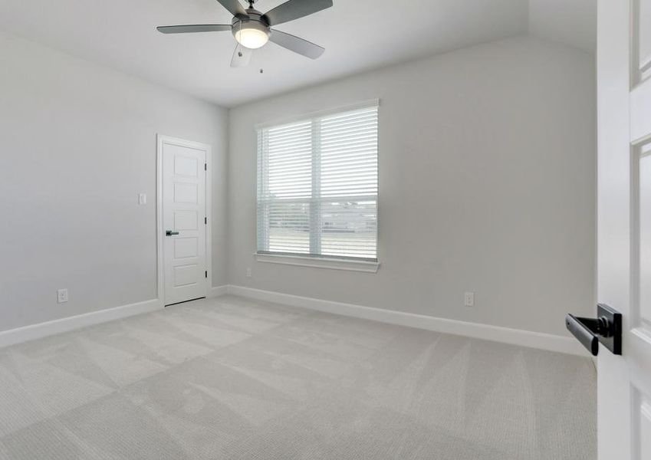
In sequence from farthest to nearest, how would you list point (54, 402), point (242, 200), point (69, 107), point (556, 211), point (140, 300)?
point (242, 200)
point (140, 300)
point (69, 107)
point (556, 211)
point (54, 402)

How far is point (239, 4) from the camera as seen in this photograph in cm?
219

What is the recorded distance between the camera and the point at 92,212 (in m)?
3.57

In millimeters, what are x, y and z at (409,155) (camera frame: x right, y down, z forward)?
(890, -789, 3494)

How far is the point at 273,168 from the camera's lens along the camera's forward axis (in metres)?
4.60

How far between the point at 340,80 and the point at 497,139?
6.30ft

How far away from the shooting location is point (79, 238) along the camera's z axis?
11.4ft

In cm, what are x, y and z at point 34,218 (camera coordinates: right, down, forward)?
(-278, -11, 317)

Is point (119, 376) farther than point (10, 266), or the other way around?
point (10, 266)

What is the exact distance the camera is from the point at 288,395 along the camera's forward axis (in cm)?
212

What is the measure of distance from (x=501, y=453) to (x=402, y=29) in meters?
3.13

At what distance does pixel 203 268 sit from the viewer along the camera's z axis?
15.6ft

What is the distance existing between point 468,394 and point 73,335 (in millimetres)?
3553

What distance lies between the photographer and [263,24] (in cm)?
236

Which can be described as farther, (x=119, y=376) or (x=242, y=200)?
(x=242, y=200)

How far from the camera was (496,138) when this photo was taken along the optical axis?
10.0 feet

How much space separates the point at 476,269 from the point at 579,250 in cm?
81

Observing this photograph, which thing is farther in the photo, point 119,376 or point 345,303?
point 345,303

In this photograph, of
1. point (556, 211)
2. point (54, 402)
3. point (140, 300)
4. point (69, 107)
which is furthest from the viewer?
point (140, 300)

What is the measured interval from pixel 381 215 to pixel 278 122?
1.97 m

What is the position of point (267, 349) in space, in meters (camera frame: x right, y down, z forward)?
(-0.50, 1.04, 2.86)

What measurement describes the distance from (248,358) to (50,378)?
1.36 metres

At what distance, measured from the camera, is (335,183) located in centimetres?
400
